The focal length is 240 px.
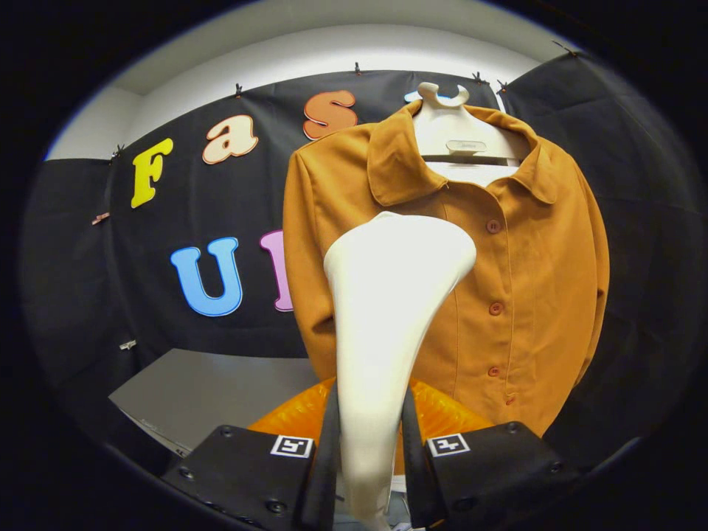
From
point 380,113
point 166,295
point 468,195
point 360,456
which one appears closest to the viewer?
point 360,456

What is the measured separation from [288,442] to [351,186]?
0.241 m

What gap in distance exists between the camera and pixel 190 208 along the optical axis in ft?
2.434

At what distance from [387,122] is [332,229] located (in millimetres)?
148

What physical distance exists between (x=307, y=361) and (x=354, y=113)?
862 millimetres

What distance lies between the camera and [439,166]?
0.732ft

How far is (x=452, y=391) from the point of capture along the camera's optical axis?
243 millimetres

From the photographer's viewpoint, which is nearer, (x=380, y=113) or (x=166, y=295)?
(x=380, y=113)

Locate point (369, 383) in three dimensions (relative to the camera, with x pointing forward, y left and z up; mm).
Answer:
(104, -6, -65)

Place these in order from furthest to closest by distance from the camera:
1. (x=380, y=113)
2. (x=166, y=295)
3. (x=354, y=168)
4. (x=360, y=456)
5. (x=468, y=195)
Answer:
(x=166, y=295)
(x=380, y=113)
(x=354, y=168)
(x=468, y=195)
(x=360, y=456)

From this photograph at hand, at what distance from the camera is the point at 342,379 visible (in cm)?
11.2

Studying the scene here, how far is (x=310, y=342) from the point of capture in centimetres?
24.6

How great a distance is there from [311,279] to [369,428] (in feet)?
0.605

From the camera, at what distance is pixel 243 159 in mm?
717

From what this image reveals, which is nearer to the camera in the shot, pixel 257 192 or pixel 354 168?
pixel 354 168

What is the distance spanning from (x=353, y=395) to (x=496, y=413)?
0.906 ft

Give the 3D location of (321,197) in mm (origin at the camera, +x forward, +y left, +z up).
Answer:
(241, 35, 81)

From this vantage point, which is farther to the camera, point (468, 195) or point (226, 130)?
point (226, 130)

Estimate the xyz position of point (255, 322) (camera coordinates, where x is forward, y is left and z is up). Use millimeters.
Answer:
(815, 366, -236)

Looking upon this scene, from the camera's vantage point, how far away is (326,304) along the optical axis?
25.0 cm

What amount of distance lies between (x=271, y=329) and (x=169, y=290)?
505 mm

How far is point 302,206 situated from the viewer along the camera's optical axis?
0.253 meters

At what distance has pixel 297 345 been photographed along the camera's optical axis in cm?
81.7
